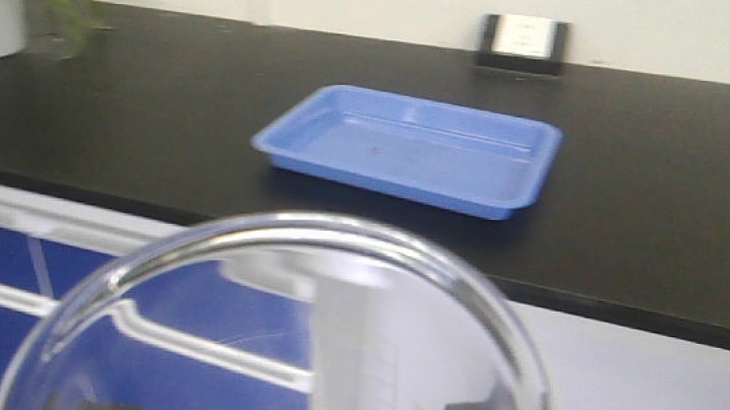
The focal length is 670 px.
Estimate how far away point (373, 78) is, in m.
1.116
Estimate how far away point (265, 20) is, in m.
1.373
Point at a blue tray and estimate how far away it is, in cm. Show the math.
Pixel: (406, 149)
Edge pixels: (273, 122), (545, 176)
Apparent size = sqrt((545 - 273)^2 + (176 - 122)^2) = 277 px
Actual size ≈ 33.9 cm
Depth = focal length * actual size / apparent size = 670 * 33.9 / 277 = 82.0 cm
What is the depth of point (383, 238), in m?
0.116
